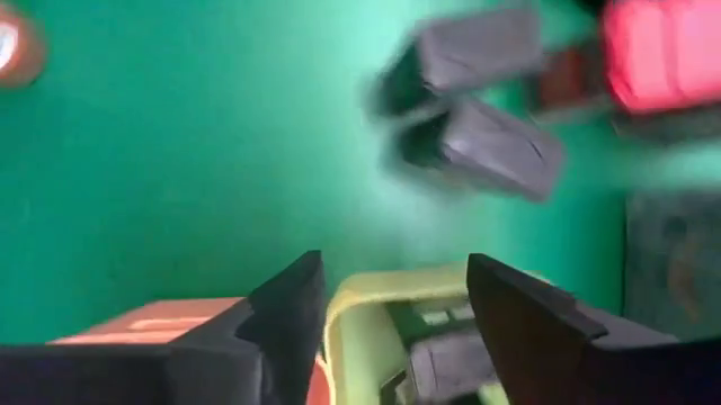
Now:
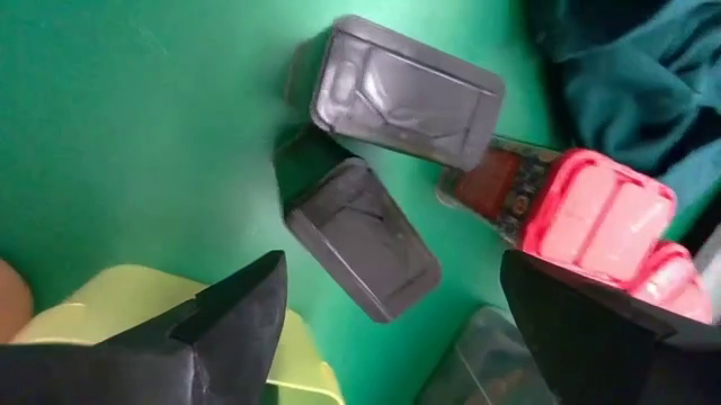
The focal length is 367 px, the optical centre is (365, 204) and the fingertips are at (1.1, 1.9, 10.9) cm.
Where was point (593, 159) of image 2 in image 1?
[629, 6]
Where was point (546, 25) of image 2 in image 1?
out of view
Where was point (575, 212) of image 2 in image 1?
[641, 46]
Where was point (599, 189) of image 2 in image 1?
[650, 22]
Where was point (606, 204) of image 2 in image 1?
[664, 28]
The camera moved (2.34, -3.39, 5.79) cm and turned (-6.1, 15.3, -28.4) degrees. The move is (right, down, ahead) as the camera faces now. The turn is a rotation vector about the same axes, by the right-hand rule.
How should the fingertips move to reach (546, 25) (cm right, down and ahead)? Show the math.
In image 1: out of view, so can't triangulate
Depth ≈ 17.4 cm
Right of the camera ≈ 8.7 cm
Down from the camera ≈ -8.6 cm
Offset = (right, down, depth) - fingertips = (8.7, -8.6, 17.4) - (1.1, 1.9, 10.9) = (7.6, -10.5, 6.5) cm
Between the fingers? no
